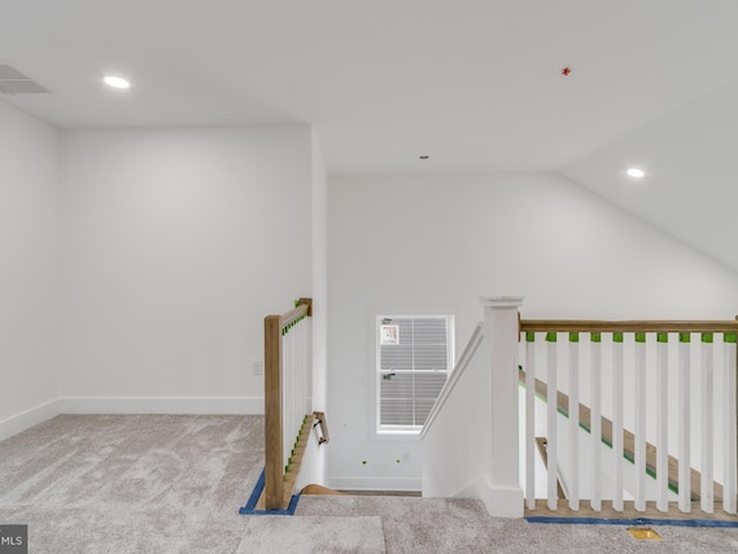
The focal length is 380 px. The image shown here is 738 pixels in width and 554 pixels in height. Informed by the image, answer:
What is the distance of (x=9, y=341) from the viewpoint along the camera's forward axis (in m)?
2.60

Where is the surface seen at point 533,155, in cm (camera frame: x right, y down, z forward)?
(170, -126, 405)

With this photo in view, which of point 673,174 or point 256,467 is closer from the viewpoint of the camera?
point 256,467

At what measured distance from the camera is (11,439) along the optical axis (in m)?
2.54

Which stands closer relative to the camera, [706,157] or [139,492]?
[139,492]

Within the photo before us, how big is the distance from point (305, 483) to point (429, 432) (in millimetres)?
1151

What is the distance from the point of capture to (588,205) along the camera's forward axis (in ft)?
15.4

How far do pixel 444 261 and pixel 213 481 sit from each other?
3.47 metres

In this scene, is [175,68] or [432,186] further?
[432,186]

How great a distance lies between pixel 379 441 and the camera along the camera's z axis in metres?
4.73

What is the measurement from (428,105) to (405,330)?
284cm

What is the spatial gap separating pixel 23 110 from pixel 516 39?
11.1ft

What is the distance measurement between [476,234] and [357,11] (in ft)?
10.8

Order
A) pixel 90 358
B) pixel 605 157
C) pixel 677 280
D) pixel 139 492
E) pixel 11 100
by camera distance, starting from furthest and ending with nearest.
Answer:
pixel 677 280, pixel 605 157, pixel 90 358, pixel 11 100, pixel 139 492

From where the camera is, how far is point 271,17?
186 cm

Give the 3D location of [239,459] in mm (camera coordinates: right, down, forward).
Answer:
(-800, 1125, 2331)

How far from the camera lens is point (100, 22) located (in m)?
1.86

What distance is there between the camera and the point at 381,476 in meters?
4.69

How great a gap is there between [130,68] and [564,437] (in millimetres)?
4356

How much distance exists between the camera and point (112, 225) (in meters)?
3.07

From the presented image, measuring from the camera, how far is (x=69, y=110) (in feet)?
9.03

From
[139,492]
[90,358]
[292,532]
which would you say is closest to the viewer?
[292,532]

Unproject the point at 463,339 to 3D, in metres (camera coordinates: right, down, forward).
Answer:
(1.15, 0.76, 4.75)
